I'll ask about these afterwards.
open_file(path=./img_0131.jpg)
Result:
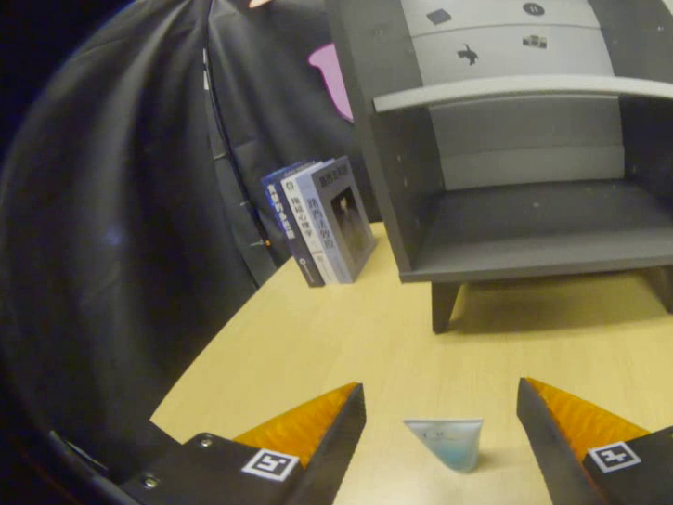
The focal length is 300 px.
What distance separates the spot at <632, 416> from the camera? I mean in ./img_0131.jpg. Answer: 14.7 centimeters
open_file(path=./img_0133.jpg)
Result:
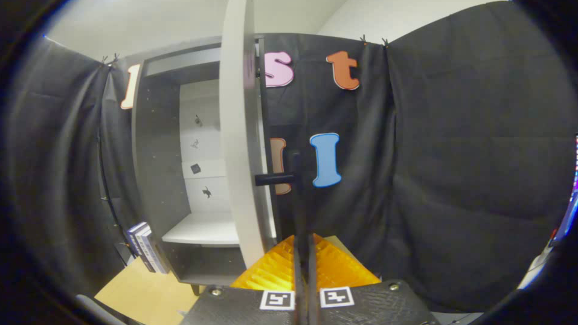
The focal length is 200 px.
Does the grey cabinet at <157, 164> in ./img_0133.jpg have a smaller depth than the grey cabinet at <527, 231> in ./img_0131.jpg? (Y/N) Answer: N
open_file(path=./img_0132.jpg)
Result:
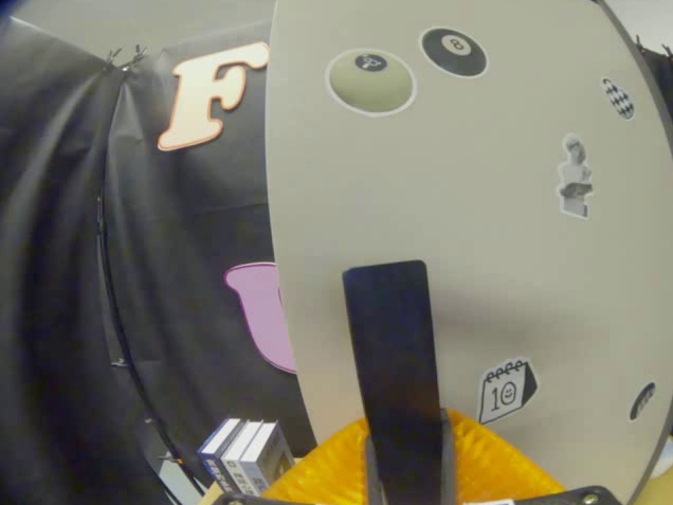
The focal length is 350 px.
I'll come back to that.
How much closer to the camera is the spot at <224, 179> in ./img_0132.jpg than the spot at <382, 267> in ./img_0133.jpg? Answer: 41.0 centimeters
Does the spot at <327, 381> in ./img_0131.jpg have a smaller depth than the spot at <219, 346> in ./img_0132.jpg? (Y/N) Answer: Y
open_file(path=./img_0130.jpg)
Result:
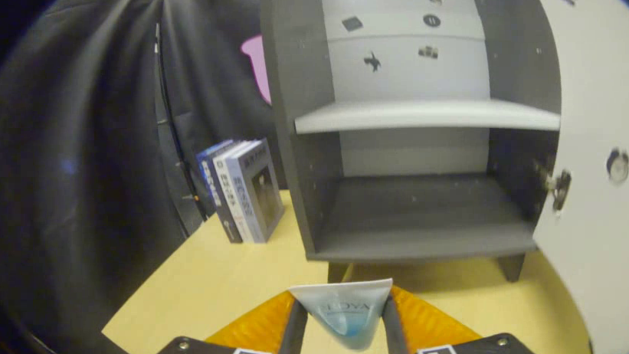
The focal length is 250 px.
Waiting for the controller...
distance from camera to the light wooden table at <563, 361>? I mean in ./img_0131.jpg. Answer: 25.7 centimeters
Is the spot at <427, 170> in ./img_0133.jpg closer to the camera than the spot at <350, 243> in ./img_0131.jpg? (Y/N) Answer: N
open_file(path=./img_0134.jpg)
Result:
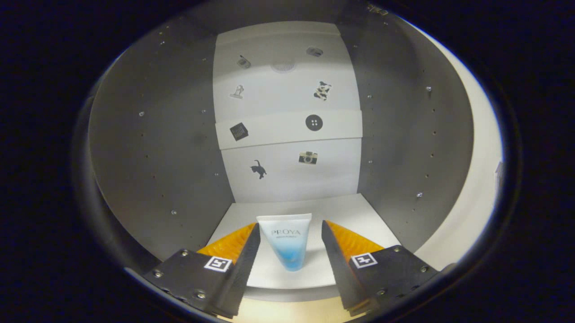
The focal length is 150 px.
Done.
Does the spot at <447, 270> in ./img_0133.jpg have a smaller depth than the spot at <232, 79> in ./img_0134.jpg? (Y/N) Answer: N
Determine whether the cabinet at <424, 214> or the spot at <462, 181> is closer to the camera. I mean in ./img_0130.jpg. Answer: the cabinet at <424, 214>
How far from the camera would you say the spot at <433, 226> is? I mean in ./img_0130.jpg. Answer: 35.2 centimeters
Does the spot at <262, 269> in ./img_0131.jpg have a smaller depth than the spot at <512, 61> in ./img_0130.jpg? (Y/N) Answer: N
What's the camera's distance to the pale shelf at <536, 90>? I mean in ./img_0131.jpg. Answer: 18.6 centimeters
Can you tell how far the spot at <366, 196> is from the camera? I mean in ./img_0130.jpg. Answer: 48.0 centimeters
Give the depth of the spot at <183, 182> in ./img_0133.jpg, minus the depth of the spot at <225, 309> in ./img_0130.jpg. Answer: 31.1 centimeters
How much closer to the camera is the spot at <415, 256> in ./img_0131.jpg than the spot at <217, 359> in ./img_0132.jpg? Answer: 39.4 centimeters
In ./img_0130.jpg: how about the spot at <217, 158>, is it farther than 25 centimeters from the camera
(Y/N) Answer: Y
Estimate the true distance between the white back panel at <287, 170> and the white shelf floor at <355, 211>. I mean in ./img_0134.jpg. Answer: 19.0 centimeters
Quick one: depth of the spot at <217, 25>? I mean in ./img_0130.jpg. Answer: 63.8 centimeters
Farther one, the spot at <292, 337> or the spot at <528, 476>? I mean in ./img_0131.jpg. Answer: the spot at <292, 337>
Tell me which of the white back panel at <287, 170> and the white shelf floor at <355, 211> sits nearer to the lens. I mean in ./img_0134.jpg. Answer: the white shelf floor
